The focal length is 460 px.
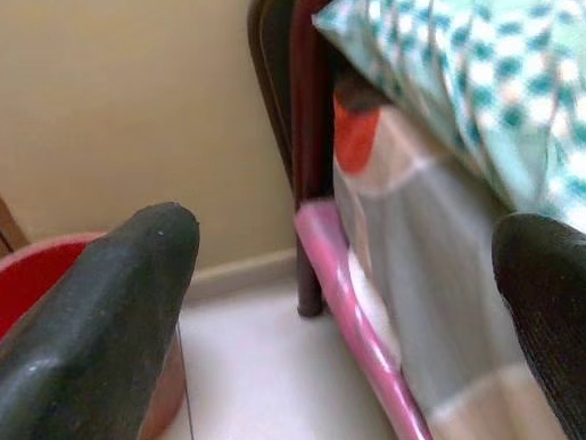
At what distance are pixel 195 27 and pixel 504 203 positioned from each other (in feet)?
1.61

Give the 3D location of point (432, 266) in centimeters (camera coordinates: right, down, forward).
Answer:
(12.7, 4.2, 41.6)

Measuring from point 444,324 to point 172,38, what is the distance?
513mm

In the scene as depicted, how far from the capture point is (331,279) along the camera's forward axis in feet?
2.03

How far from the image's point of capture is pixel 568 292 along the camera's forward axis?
75mm

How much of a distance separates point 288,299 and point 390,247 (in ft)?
1.71

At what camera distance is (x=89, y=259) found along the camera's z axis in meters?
0.07

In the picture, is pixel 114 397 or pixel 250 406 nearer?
pixel 114 397

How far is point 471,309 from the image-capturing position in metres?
0.37

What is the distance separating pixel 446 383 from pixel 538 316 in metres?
0.36

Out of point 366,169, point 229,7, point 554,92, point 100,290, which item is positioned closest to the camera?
point 100,290

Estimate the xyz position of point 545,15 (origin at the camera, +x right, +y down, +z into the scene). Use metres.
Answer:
(0.192, -0.155, 0.337)

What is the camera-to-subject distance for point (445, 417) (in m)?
0.42

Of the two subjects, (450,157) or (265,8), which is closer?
(450,157)

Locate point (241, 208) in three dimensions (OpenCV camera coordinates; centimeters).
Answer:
(-9.5, -2.2, 86.1)

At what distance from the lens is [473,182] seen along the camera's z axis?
370 millimetres

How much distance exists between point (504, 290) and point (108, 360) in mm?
81

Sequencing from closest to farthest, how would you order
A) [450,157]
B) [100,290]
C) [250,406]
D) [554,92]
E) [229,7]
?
[100,290] → [554,92] → [450,157] → [229,7] → [250,406]

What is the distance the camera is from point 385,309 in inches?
21.28

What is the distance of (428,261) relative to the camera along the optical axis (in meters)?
0.42

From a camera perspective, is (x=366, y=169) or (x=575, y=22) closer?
(x=575, y=22)

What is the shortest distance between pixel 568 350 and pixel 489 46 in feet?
1.04

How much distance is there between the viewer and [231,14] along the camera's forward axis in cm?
63.2
